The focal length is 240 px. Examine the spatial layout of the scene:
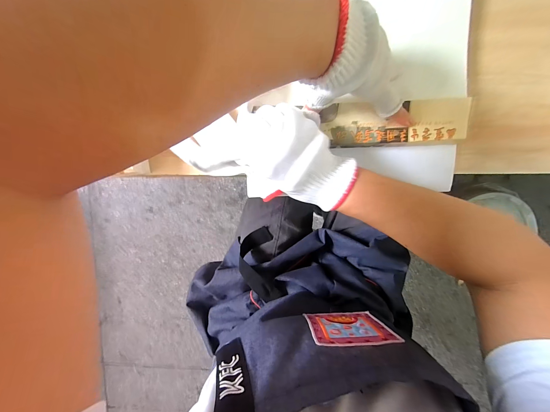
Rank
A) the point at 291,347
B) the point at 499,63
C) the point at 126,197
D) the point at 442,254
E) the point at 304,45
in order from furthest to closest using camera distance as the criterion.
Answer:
1. the point at 126,197
2. the point at 499,63
3. the point at 442,254
4. the point at 291,347
5. the point at 304,45

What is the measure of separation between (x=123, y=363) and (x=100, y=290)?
0.452m

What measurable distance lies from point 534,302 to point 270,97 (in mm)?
317

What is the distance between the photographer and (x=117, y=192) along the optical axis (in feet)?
3.886

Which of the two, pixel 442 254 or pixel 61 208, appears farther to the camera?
pixel 442 254

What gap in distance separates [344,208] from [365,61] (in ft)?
0.456

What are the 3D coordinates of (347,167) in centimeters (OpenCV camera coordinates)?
(7.7, -4.1, 25.1)

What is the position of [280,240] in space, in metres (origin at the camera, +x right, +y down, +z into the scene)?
(0.010, 0.068, 0.463)

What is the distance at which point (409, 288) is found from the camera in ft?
3.770

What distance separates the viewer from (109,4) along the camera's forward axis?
86mm

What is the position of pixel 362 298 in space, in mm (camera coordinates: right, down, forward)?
(150, 160, 406)

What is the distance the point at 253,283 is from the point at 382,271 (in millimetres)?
245

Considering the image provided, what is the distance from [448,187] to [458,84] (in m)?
0.120

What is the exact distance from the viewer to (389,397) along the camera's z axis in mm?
182

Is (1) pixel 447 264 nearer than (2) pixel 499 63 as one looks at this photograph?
Yes

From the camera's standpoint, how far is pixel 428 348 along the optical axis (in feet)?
3.913

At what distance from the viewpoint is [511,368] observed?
18.3cm

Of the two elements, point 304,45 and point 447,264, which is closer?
point 304,45

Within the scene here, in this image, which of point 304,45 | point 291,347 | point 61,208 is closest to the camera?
point 61,208

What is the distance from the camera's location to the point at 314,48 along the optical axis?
15.3 centimetres

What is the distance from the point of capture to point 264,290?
40.5 centimetres

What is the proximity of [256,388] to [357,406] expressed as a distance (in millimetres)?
77

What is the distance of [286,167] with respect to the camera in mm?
235
